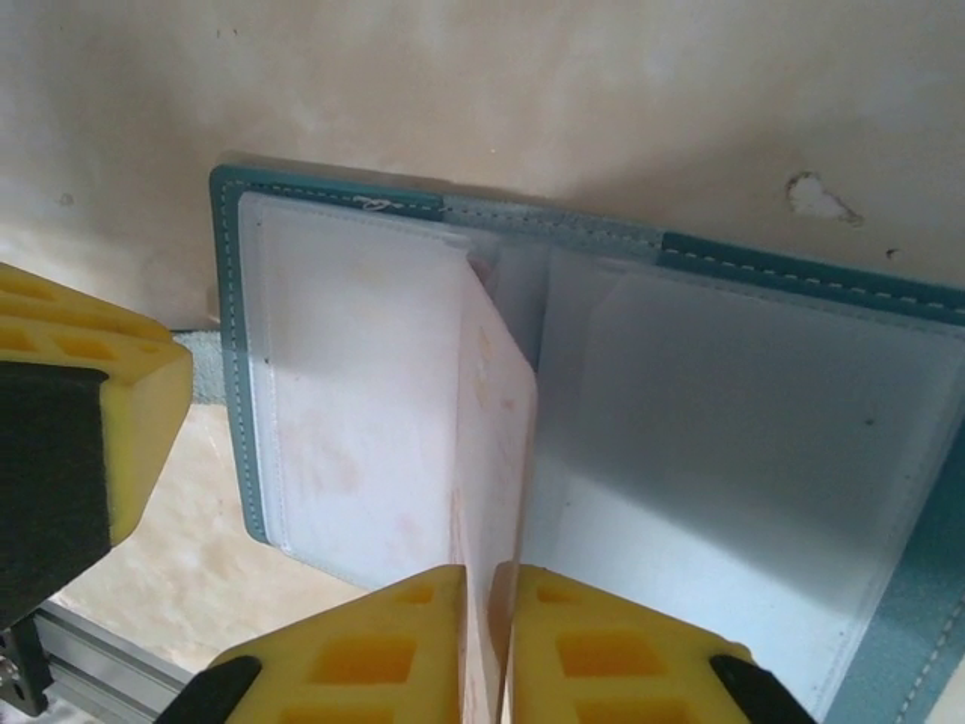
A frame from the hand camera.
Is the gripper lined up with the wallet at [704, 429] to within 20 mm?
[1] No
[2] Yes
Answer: 1
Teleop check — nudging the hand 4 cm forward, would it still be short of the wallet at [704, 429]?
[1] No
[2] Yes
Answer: 1
